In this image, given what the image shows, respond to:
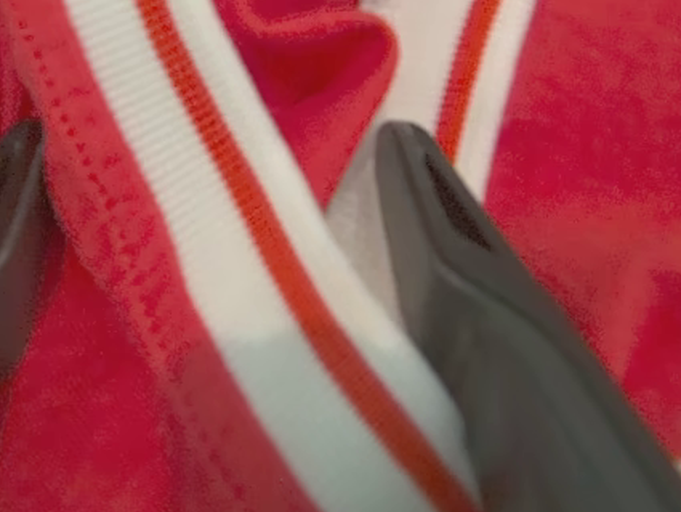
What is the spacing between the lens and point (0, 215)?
82 mm

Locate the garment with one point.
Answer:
[612,114]

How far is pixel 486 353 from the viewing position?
3.19 inches

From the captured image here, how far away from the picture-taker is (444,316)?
8.6 cm

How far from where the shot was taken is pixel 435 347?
0.089 meters
